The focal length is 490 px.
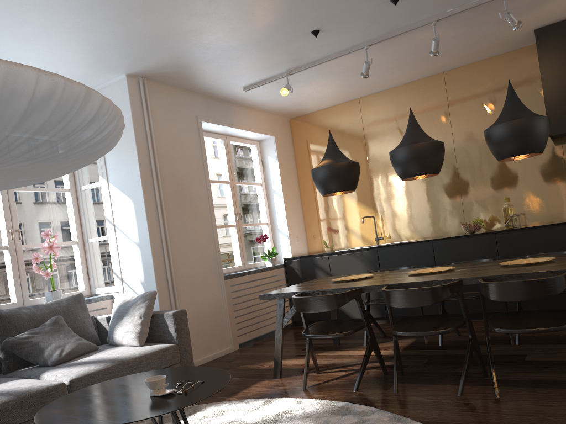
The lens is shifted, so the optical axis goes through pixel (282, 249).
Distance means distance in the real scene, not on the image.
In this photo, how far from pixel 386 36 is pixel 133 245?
299 cm

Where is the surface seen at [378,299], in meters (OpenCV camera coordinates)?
(0.93, 0.50, 4.76)

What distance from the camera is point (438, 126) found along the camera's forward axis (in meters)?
5.77

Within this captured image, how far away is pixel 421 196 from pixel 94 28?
13.1 ft

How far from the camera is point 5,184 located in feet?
6.58

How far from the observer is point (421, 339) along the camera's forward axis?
4.52 metres

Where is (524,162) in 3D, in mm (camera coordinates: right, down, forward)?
(2628, -943, 5311)

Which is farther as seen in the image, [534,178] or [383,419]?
[534,178]

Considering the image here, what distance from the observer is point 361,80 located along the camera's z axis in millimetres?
5589

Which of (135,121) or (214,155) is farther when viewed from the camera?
(214,155)

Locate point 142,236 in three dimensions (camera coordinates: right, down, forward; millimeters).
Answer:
(-1287, -112, 4490)

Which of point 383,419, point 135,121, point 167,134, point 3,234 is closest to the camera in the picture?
point 383,419

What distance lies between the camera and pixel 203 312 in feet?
16.1

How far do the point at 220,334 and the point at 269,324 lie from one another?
3.08 ft

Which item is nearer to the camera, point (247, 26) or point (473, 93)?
point (247, 26)

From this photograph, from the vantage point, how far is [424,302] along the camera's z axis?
295cm

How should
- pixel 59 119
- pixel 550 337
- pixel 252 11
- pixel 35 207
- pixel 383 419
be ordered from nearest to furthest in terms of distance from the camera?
pixel 59 119, pixel 383 419, pixel 252 11, pixel 550 337, pixel 35 207

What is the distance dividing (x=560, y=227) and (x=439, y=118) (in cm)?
193

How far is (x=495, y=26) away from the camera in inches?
179

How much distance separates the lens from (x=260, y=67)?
4.74 meters

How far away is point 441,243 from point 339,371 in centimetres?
208

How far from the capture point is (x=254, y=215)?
53.4 meters

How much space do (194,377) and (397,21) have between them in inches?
135
